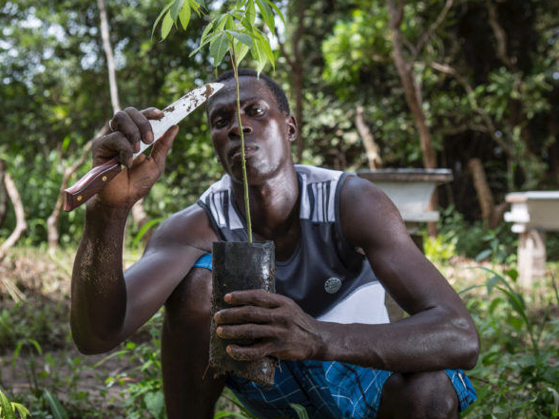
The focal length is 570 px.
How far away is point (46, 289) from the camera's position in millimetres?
4498

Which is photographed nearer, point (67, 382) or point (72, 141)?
point (67, 382)

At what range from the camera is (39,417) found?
212 centimetres

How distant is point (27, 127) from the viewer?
7.29 m

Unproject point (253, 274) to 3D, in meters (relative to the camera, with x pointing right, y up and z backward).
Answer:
(-0.06, -0.14, -1.28)

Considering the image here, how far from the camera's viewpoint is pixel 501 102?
757 centimetres

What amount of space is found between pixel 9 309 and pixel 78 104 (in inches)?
141

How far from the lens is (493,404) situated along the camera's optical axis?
6.92 feet

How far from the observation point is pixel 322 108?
8416 mm

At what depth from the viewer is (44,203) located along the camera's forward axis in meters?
7.34

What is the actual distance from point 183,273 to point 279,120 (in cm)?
61

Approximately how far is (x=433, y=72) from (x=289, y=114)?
255 inches

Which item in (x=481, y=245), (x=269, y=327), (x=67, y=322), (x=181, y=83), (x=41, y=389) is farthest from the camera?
(x=481, y=245)

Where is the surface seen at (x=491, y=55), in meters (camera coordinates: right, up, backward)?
(3.15, 2.29, -8.59)

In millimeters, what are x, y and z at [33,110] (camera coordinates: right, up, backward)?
(-3157, 1270, -7316)

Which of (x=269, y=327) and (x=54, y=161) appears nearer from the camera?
(x=269, y=327)

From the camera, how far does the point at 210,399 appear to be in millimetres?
1850

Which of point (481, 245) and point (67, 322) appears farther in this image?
point (481, 245)

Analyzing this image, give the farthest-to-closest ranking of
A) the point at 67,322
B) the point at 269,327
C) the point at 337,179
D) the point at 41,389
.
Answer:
the point at 67,322 > the point at 41,389 > the point at 337,179 > the point at 269,327

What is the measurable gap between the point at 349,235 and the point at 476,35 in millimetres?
7753

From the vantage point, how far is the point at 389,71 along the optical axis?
8.37 meters

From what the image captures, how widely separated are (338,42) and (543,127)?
3.71 m

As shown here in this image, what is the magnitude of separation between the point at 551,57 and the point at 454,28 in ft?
4.65
